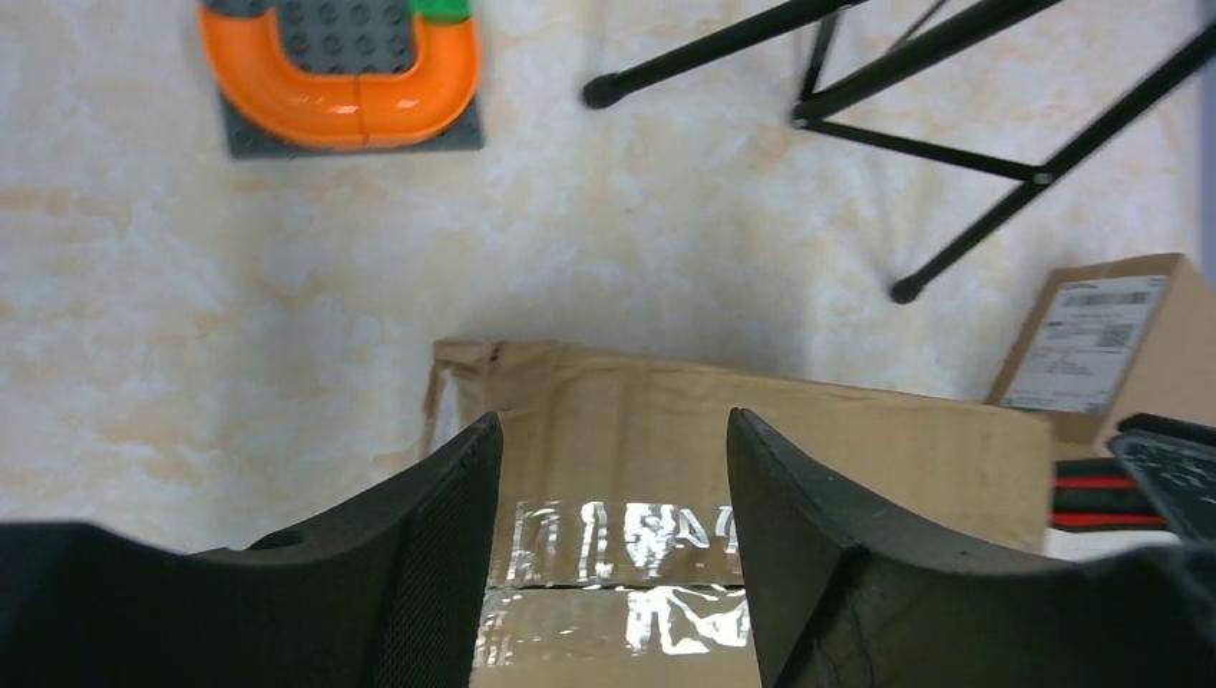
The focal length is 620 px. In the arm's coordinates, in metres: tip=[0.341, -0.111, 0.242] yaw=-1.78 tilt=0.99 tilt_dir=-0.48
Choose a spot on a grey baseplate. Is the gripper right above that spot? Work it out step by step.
Grey baseplate: pixel (347, 36)
Where the gripper would land: (567, 417)
Gap right in the image ≈ -0.072 m
Gap up in the image ≈ 0.188 m
Image right, in the arm's axes = (cos(yaw), sin(yaw)) = (cos(-1.78), sin(-1.78)) = (-0.208, -0.978)
Image up, in the arm's axes = (-sin(yaw), cos(yaw)) = (0.978, -0.208)
Move = gap right × image right + gap up × image up = -0.072 × (-0.208, -0.978) + 0.188 × (0.978, -0.208) = (0.199, 0.031) m
Target = tip + move = (0.341, -0.111) + (0.199, 0.031) = (0.540, -0.080) m
Distance to move = √(0.199² + 0.031²) = 0.201 m
Lined up (within 0.02 m)? 0.201 ≥ 0.02, so no
